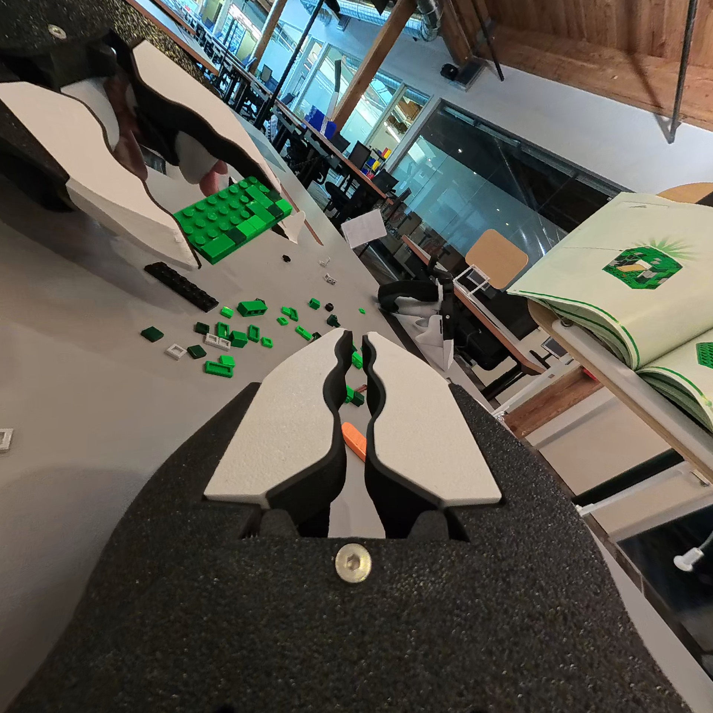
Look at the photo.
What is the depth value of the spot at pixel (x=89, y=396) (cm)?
13.0
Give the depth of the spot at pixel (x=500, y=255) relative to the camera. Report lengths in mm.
1769
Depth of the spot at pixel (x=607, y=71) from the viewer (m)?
3.280
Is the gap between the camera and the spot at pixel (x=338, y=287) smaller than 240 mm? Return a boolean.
False
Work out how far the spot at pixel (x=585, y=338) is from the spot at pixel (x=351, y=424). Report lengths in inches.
10.8
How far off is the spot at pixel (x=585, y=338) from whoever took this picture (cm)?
32.3
